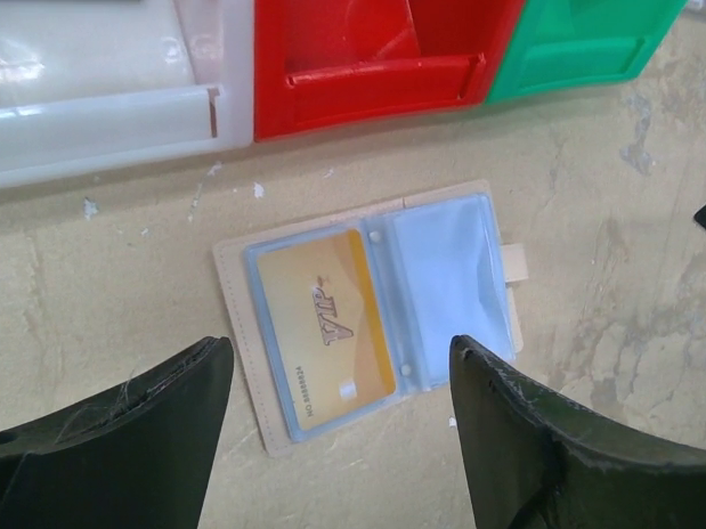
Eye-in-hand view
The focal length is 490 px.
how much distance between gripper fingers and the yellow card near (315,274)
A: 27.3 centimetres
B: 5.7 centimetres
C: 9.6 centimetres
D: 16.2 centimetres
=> C
